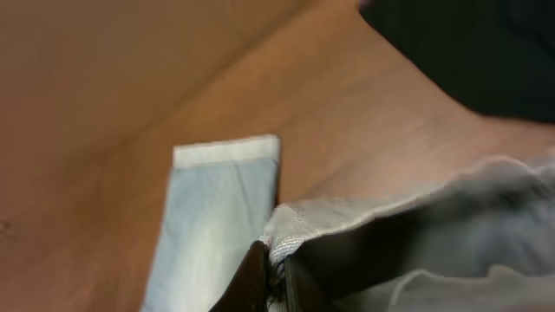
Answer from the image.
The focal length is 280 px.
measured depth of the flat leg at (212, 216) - 42.8 centimetres
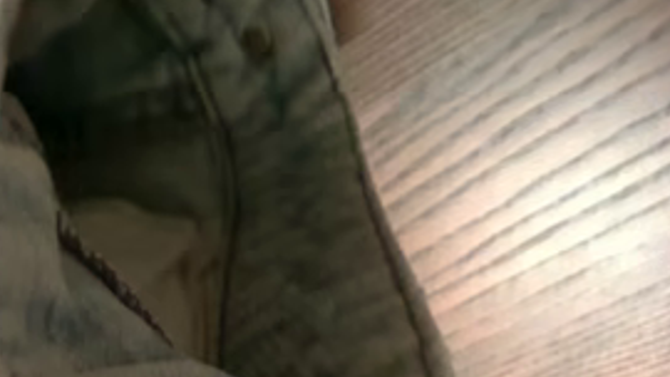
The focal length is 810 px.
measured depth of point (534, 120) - 24.5 centimetres
